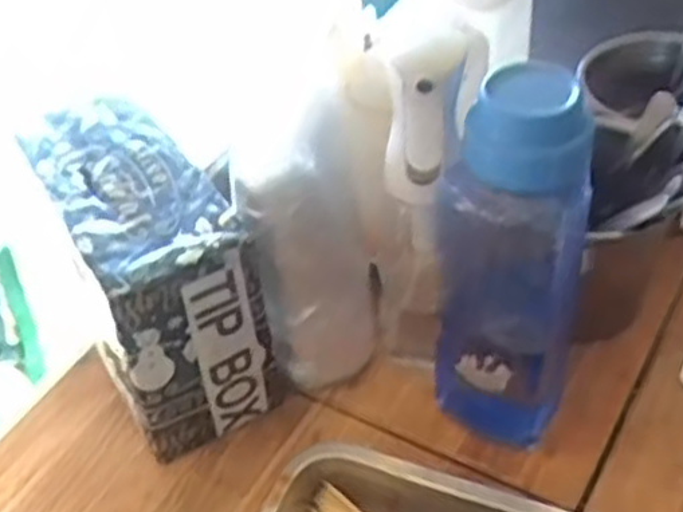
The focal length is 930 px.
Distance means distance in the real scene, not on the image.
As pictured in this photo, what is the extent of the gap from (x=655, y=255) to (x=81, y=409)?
45.5 cm

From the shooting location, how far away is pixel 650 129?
71.5cm

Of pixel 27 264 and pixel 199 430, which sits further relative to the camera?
pixel 27 264

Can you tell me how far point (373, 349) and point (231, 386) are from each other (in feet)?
0.39

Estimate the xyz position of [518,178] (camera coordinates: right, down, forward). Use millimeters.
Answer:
(96, -42, 508)

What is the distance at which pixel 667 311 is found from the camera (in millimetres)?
736

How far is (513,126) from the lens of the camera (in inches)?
19.61

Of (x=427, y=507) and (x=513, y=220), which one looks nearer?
(x=513, y=220)

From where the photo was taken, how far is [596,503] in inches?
24.87

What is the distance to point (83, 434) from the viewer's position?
2.217 feet

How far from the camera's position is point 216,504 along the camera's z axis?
664 millimetres

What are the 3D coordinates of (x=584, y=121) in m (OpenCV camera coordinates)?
(0.130, -0.072, 0.503)

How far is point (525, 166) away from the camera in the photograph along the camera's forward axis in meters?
0.50

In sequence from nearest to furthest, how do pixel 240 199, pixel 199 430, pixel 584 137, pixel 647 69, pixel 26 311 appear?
pixel 584 137
pixel 240 199
pixel 199 430
pixel 647 69
pixel 26 311

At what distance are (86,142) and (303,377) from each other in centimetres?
23.6

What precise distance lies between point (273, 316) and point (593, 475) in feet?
0.82

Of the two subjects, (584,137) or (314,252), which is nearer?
(584,137)

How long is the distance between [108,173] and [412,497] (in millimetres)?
303

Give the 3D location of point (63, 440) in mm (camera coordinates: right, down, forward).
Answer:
(-202, 134, 674)

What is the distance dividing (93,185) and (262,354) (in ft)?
0.54

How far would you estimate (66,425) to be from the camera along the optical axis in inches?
26.93

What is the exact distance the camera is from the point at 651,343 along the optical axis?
0.73 metres

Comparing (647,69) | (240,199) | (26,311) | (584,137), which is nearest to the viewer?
(584,137)
